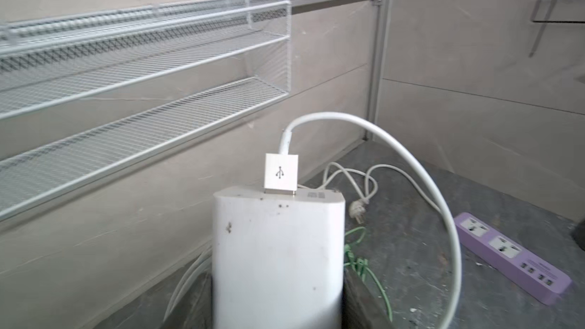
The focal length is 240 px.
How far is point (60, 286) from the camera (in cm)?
38.7
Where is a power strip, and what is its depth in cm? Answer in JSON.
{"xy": [544, 281], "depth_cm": 36.8}
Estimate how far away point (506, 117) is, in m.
0.55
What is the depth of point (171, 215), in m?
0.47
